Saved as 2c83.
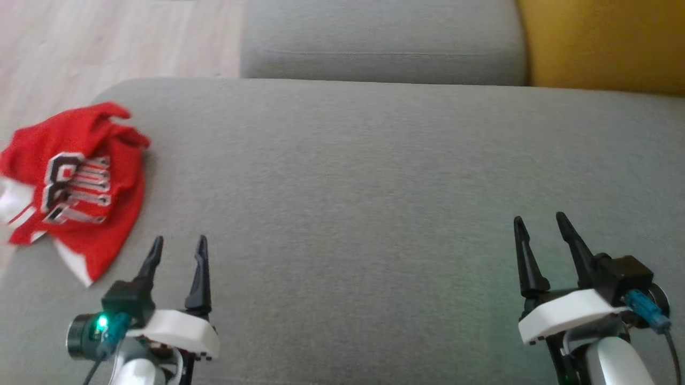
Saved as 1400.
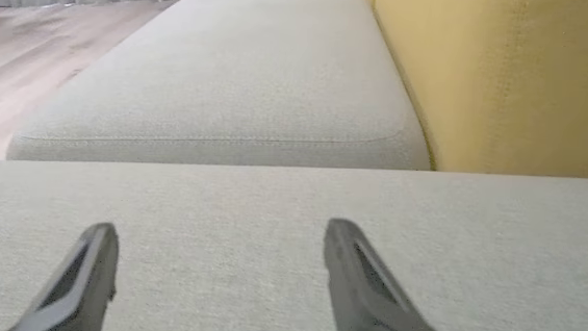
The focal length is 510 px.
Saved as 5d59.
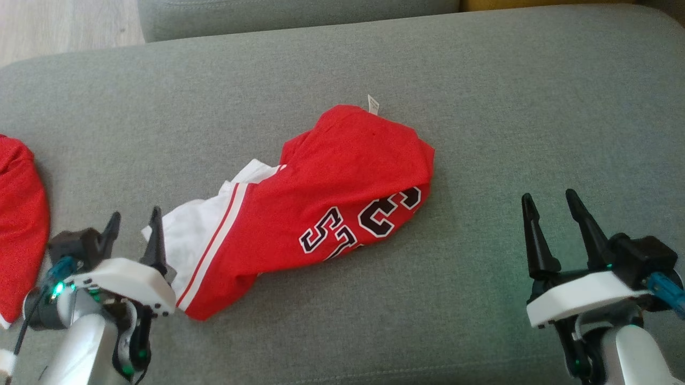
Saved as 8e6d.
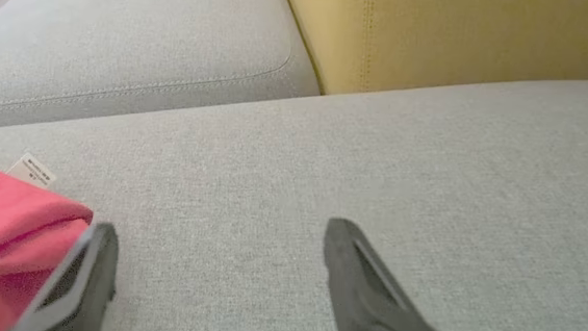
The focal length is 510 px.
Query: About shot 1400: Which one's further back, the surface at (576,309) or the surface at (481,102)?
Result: The surface at (481,102)
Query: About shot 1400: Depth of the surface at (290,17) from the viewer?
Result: Roughly 42 inches
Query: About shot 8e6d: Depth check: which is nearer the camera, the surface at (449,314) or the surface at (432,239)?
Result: The surface at (449,314)
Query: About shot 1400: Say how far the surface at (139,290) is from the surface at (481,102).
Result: Roughly 17 inches
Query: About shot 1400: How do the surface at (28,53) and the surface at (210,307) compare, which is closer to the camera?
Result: The surface at (210,307)
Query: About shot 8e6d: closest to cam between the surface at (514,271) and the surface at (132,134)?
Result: The surface at (514,271)
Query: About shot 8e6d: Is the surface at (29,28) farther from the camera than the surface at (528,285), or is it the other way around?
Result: The surface at (29,28)
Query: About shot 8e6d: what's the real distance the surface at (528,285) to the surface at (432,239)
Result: Roughly 2 inches
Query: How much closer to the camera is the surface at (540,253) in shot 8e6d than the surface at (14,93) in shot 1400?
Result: 63 inches
